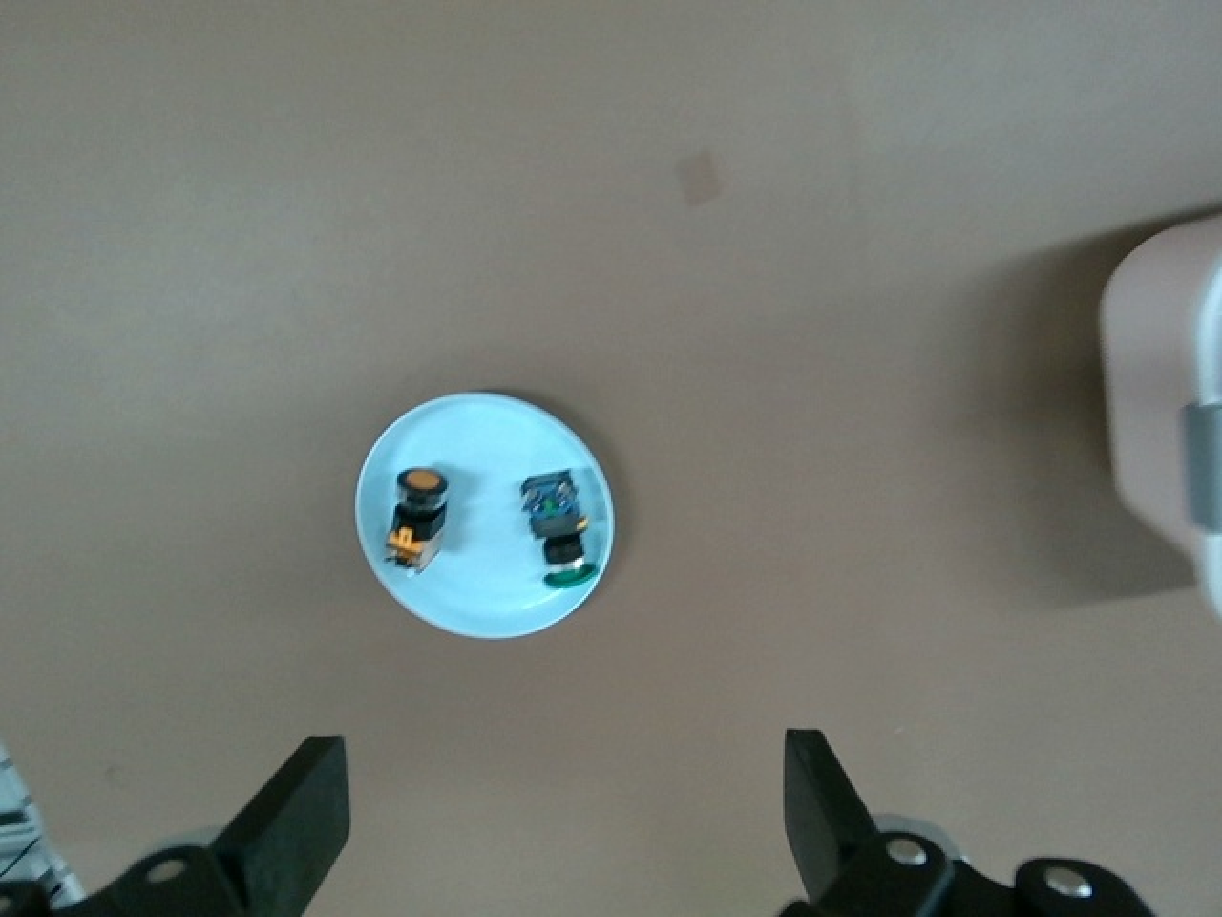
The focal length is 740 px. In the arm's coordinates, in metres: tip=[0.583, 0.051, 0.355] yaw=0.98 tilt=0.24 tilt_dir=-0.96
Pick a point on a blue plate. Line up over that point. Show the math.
Blue plate: pixel (482, 587)
Going straight down, the gripper lands at: (647, 397)
Offset right in the picture: about -0.124 m
Offset up in the picture: about -0.143 m
Picture right, in the arm's axes = (cos(yaw), sin(yaw)) = (cos(0.98), sin(0.98)) = (0.557, 0.830)
Picture up, in the arm's axes = (-sin(yaw), cos(yaw)) = (-0.830, 0.557)
Move = offset right * picture right + offset up * picture up = -0.124 * (0.557, 0.830) + (-0.143) * (-0.830, 0.557) = (0.050, -0.183) m
Goal = tip + move = (0.583, 0.051) + (0.050, -0.183) = (0.633, -0.132) m
Distance to move = sqrt(0.050^2 + (-0.183)^2) = 0.190 m
Lined up before moving (within 0.02 m)? 0.190 >= 0.02, so no
